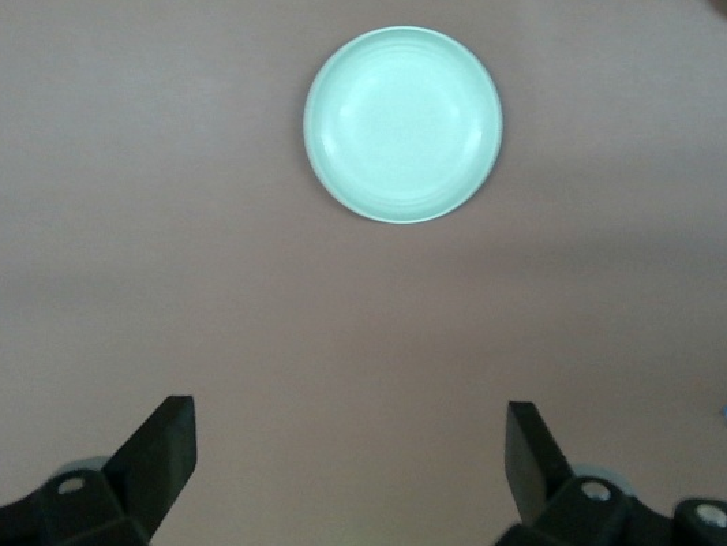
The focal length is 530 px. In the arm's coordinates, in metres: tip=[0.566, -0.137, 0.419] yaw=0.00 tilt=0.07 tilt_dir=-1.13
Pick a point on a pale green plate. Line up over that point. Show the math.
Pale green plate: at (403, 111)
Where the gripper would land: (363, 224)
Error right in the image ≈ 0.044 m
Error up in the image ≈ 0.121 m
Image right, in the arm's axes = (cos(yaw), sin(yaw)) = (cos(0.00), sin(0.00)) = (1.000, 0.000)
Image up, in the arm's axes = (-sin(yaw), cos(yaw)) = (0.000, 1.000)
Move = error right × image right + error up × image up = 0.044 × (1.000, 0.000) + 0.121 × (0.000, 1.000) = (0.044, 0.121) m
New position = tip + move = (0.566, -0.137) + (0.044, 0.121) = (0.610, -0.016) m
Length of the move = √(0.044² + 0.121²) = 0.129 m
Already lined up (within 0.02 m)? 0.129 ≥ 0.02, so no
